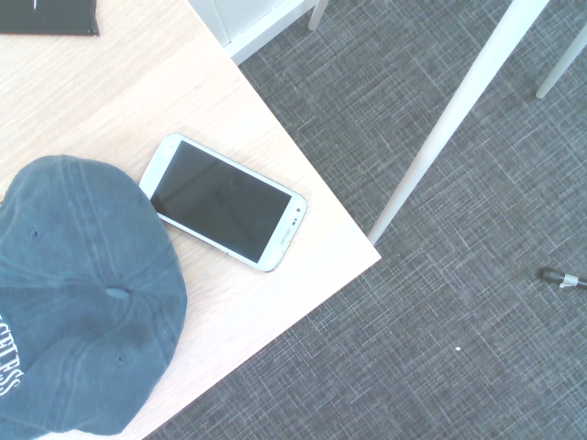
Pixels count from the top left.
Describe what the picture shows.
A faded blue cap and a white smartphone lie on a light wooden table above a grey carpeted floor, with pale metal legs and a dark object at the right edge.

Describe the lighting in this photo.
The lighting is bright, with the tabletop looking a little washed out.

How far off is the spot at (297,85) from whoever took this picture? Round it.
The camera is 1.3m from the spot at (297,85).

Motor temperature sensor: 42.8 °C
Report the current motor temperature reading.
The motor temperature reads 42.8 °C.

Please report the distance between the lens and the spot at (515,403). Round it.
1.2m from the camera.

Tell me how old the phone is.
I can't tell from a photo.

